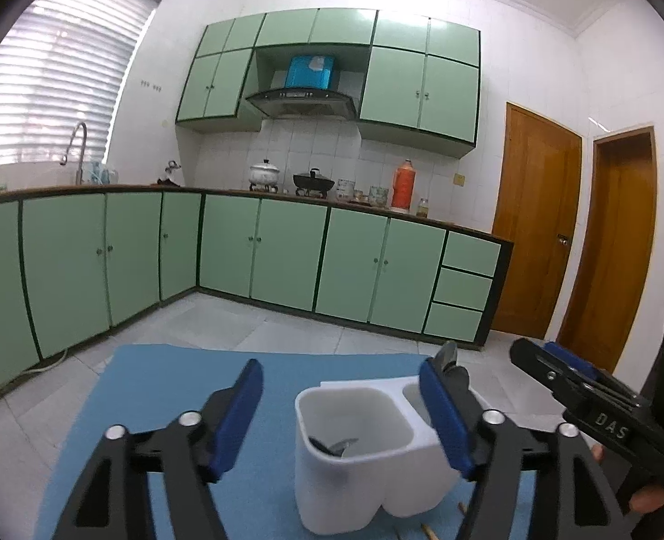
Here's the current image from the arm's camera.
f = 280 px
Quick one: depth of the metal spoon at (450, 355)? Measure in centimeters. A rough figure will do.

20

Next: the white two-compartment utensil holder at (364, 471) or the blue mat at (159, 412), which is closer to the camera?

white two-compartment utensil holder

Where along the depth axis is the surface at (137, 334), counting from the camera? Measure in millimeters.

1217

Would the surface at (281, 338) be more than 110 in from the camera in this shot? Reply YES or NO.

NO

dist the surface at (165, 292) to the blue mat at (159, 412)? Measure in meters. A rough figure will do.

1.61

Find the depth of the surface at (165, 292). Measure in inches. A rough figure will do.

63

